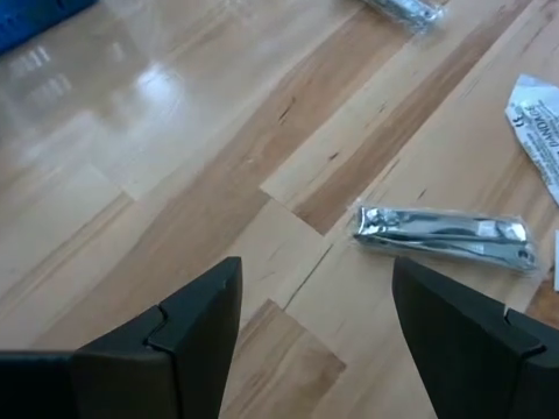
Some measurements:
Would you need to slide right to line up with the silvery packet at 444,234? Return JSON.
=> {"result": true}
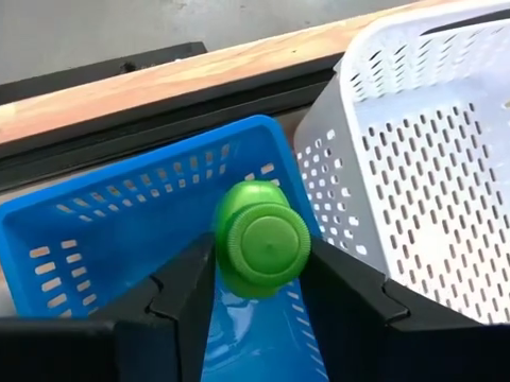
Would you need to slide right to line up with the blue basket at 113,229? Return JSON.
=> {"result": false}
